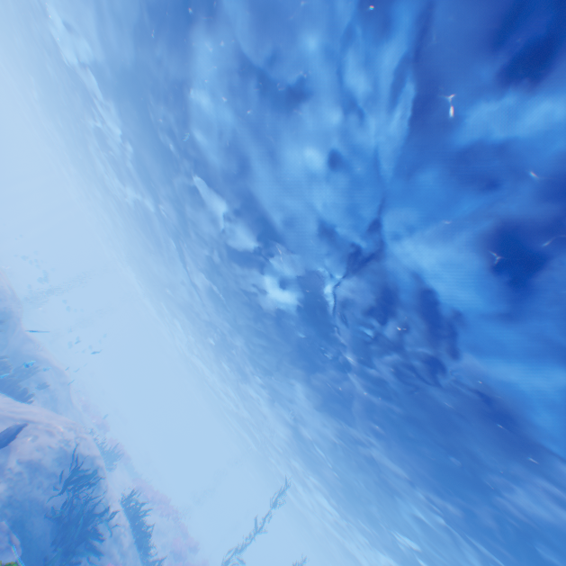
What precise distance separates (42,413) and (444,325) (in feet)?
46.6

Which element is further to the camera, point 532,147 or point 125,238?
point 125,238

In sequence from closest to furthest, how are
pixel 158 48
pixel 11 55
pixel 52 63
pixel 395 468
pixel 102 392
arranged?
pixel 158 48 < pixel 395 468 < pixel 52 63 < pixel 11 55 < pixel 102 392

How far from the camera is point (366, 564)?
26.9 meters

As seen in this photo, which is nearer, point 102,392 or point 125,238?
point 125,238

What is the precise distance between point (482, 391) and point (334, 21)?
33.2ft

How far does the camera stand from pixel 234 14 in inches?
323

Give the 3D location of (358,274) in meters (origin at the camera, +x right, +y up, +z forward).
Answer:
(2.51, 0.27, 9.55)

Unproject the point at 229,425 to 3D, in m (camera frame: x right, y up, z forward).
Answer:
(-9.14, -24.47, 49.70)

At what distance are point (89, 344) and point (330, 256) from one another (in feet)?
262

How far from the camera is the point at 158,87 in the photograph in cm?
1318

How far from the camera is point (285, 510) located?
49.7 m

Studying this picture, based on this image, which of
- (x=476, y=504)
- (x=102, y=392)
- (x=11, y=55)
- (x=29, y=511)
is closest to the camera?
(x=29, y=511)

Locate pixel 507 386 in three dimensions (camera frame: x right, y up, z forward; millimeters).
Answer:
(5863, -2696, 7508)

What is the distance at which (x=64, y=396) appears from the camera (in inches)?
702

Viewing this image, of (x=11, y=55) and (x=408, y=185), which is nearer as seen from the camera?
(x=408, y=185)

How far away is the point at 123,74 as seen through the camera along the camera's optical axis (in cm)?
1516

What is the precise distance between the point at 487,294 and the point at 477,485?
8020mm

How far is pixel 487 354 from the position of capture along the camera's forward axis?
7.50m

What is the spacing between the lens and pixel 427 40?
531cm

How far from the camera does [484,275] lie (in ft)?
21.6

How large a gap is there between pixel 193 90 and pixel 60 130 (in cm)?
3476

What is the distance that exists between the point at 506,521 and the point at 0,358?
2214cm
